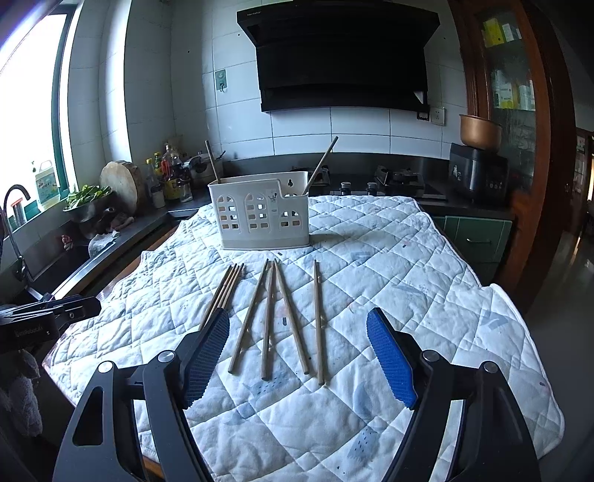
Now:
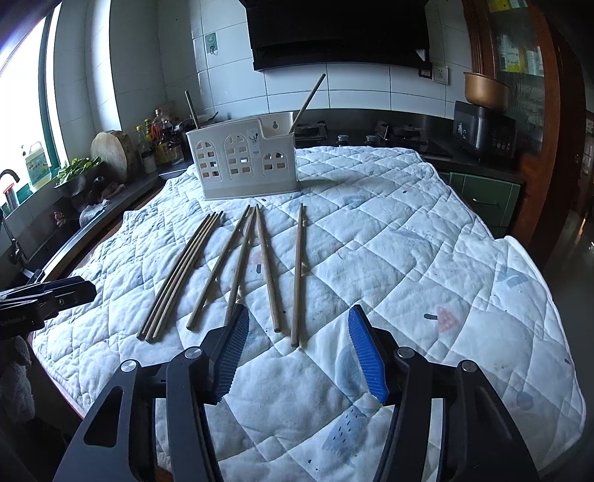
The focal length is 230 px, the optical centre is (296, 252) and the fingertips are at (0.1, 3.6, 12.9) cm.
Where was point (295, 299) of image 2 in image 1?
[318, 348]
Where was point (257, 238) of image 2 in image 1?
[279, 293]
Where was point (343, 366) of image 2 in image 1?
[359, 398]
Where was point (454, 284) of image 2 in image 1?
[444, 330]
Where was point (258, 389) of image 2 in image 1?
[296, 419]
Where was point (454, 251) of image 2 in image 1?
[445, 301]
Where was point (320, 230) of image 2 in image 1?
[333, 286]
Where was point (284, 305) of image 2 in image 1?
[310, 352]
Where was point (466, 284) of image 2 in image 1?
[453, 330]
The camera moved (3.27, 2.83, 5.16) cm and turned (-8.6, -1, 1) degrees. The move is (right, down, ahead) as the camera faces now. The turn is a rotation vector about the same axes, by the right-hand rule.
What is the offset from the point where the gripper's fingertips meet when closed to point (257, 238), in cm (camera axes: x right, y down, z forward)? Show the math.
Same point in image 1: (279, 293)
Lens distortion: small
With the camera's turn undone = (279, 293) rotated by (8.6, 1, -1) degrees = (284, 258)
Parallax in x = 284 − 257 = 27 px
Pixels from centre = 284 − 296 = -12 px
Depth = (focal length × move right − pixels from centre × move ahead) / parallax = (230 × 3.27 − (-12) × 5.16) / 27 = (752.1 − (-61.92)) / 27 = 814.02 / 27 = 30.1 cm
Right of the camera = (x − centre x) × depth / focal length = (257 − 296) × 30.1 / 230 = -5.1 cm
Down from the camera = (y − centre y) × depth / focal length = (238 − 252) × 30.1 / 230 = -1.8 cm
From the fingertips = (right, down, depth) − fingertips = (-5.1, -1.8, 30.1) − (0.1, 3.6, 12.9) = (-5.2, -5.4, 17.2) cm
Between the fingers? no
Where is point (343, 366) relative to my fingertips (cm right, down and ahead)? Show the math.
Same point in image 1: (359, 398)
Lens distortion: too large to triangulate
Estimated depth ≈ 15.3 cm
Right of the camera ≈ 3.6 cm
Down from the camera ≈ 8.5 cm
From the fingertips = (right, down, depth) − fingertips = (3.6, 8.5, 15.3) − (0.1, 3.6, 12.9) = (3.5, 4.9, 2.4) cm
Between the fingers? no
